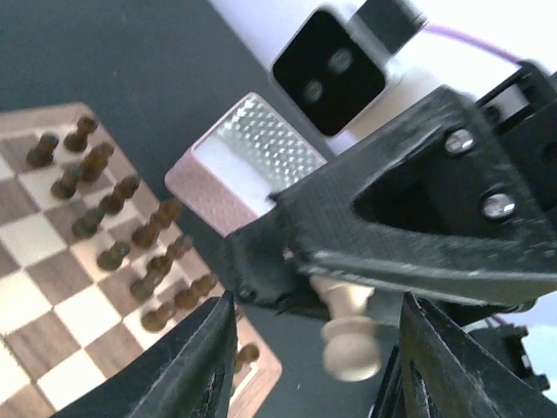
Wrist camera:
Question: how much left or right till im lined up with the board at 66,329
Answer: left: 15.4 centimetres

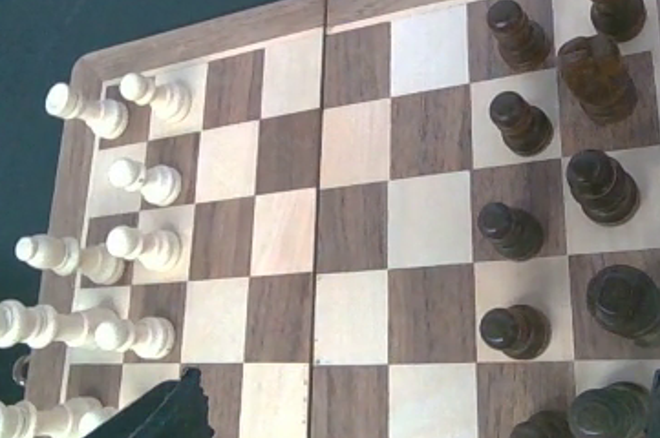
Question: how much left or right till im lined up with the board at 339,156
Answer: left: 3.0 centimetres

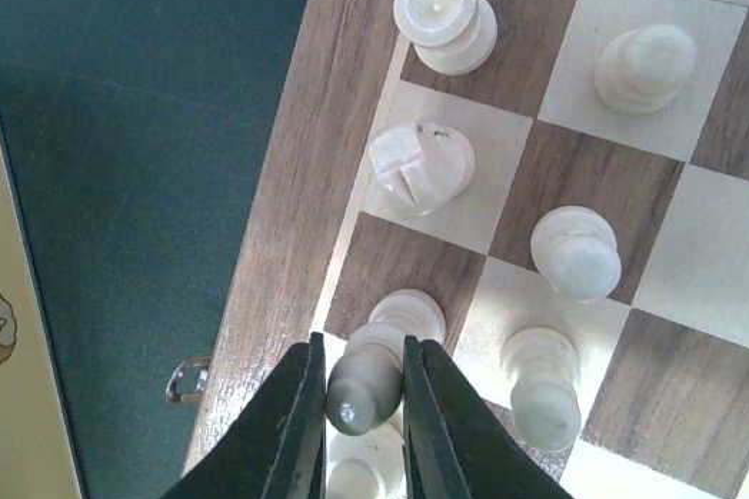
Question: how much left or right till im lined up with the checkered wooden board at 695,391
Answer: right: 6.6 centimetres

